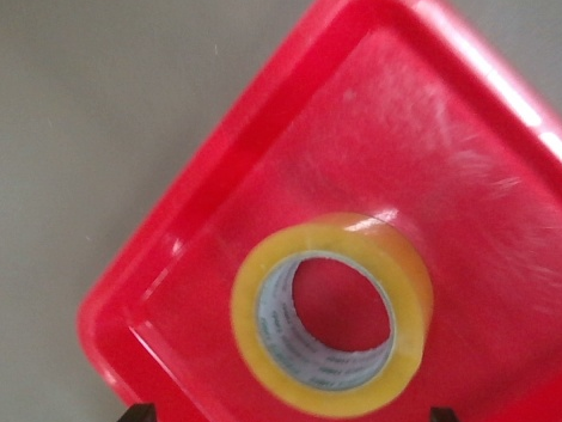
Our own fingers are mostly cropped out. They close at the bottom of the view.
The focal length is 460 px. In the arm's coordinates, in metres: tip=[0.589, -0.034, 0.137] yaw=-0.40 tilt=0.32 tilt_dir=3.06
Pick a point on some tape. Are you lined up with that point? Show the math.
Tape: pixel (331, 315)
Spot straight below the gripper: (375, 298)
Error right in the image ≈ -0.030 m
Error up in the image ≈ -0.015 m
Image right, in the arm's axes = (cos(yaw), sin(yaw)) = (cos(-0.40), sin(-0.40)) = (0.921, -0.389)
Image up, in the arm's axes = (-sin(yaw), cos(yaw)) = (0.389, 0.921)
Move = error right · image right + error up · image up = -0.030 · (0.921, -0.389) + (-0.015) · (0.389, 0.921) = (-0.033, -0.002) m
Goal = tip + move = (0.589, -0.034) + (-0.033, -0.002) = (0.556, -0.036) m
Length of the move = √((-0.033)² + (-0.002)²) = 0.033 m
Lined up (within 0.02 m)? 0.033 ≥ 0.02, so no
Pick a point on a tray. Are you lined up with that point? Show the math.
Tray: pixel (182, 248)
Spot straight below the gripper: (375, 298)
Error right in the image ≈ -0.140 m
Error up in the image ≈ 0.026 m
Image right, in the arm's axes = (cos(yaw), sin(yaw)) = (cos(-0.40), sin(-0.40)) = (0.921, -0.389)
Image up, in the arm's axes = (-sin(yaw), cos(yaw)) = (0.389, 0.921)
Move = error right · image right + error up · image up = -0.140 · (0.921, -0.389) + 0.026 · (0.389, 0.921) = (-0.119, 0.078) m
Goal = tip + move = (0.589, -0.034) + (-0.119, 0.078) = (0.470, 0.044) m
Length of the move = √((-0.119)² + 0.078²) = 0.142 m
Lined up (within 0.02 m)? 0.142 ≥ 0.02, so no
